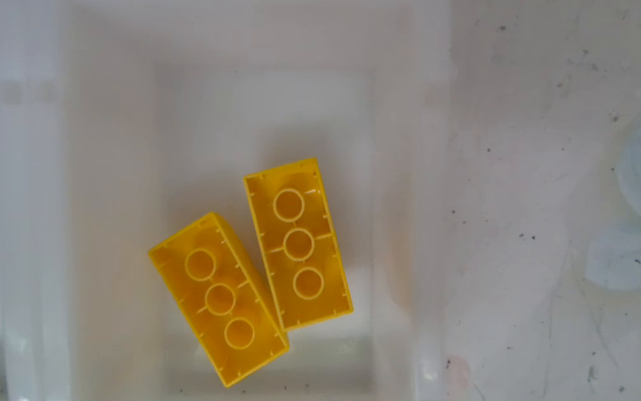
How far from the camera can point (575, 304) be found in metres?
0.210

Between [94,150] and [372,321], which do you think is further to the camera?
[372,321]

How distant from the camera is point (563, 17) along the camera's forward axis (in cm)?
20.2

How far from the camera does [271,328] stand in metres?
0.180

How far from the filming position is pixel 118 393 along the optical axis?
150 mm

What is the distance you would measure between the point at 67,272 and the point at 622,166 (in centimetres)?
23.8

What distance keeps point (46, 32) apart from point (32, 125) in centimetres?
2.5

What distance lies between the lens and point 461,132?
0.668ft

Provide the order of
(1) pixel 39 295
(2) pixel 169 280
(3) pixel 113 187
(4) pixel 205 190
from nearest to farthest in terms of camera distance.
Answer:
(1) pixel 39 295 → (3) pixel 113 187 → (2) pixel 169 280 → (4) pixel 205 190

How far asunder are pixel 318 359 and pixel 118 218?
11.0 cm

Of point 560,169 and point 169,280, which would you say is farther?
point 560,169

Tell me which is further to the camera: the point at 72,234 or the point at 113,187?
the point at 113,187

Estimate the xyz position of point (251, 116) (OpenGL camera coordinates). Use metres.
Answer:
(-0.032, 0.036, -0.198)

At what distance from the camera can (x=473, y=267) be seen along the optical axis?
0.207m

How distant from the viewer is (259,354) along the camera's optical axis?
0.593 ft

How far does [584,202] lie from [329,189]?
0.411 feet

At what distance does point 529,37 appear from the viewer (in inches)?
7.95

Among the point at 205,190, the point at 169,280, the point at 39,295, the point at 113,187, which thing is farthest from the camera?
the point at 205,190

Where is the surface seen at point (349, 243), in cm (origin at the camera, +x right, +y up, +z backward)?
(1.4, -1.9, -20.3)

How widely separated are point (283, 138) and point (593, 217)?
155 mm

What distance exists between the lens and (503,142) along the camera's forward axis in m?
0.204

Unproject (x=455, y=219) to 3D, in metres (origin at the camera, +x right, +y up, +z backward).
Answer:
(0.065, -0.009, -0.206)
